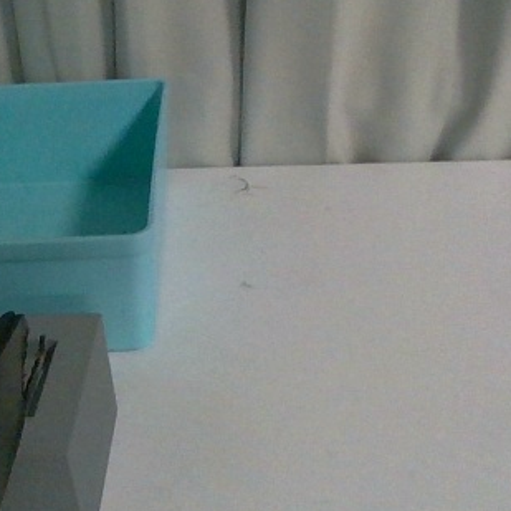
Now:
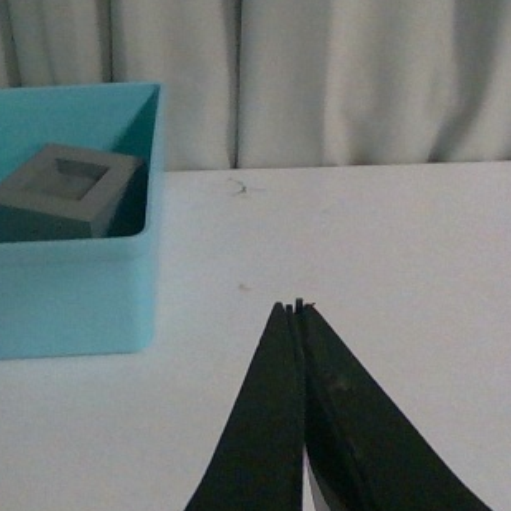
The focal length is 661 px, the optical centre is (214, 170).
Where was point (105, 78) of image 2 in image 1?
[108, 75]
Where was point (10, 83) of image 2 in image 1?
[13, 79]
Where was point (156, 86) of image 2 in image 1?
[159, 83]
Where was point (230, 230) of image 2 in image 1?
[233, 228]
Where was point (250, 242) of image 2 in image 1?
[253, 240]
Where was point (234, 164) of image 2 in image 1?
[237, 161]
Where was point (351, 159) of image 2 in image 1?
[354, 157]
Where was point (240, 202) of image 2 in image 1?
[243, 200]
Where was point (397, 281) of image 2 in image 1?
[400, 280]
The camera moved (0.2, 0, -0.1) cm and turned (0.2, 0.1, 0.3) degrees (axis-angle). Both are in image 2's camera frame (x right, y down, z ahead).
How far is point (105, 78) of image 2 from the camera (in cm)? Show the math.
In image 1: (108, 75)
Lens distortion: small
Corrected for the turn = (108, 75) rotated by (-0.2, -0.1, -0.3) degrees = (106, 78)
Shift in x = 106 − 105 = 1 px, too small to triangulate
Depth ≈ 59.3 cm
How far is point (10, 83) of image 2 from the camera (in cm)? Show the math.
In image 1: (13, 79)
Lens distortion: small
Corrected for the turn = (13, 79) rotated by (-0.2, -0.1, -0.3) degrees = (11, 82)
Shift in x = 11 − 10 = 1 px, too small to triangulate
Depth ≈ 60.2 cm
